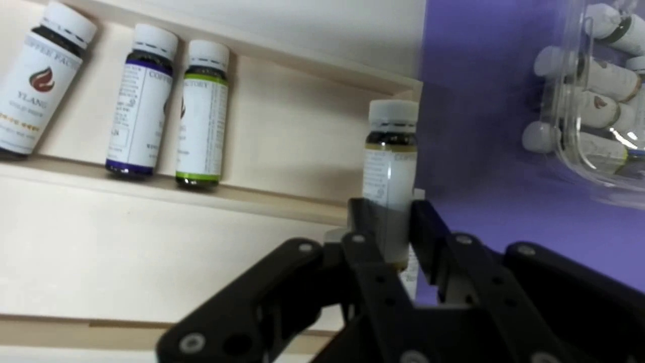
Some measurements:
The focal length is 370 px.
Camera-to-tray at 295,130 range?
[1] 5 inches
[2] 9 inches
2
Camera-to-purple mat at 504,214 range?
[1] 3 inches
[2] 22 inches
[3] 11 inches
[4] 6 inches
3
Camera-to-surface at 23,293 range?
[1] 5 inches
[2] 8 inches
2
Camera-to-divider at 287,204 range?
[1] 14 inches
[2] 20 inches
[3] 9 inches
3
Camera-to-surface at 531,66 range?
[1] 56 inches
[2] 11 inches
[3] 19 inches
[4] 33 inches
2
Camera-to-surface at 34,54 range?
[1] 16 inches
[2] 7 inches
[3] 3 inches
2
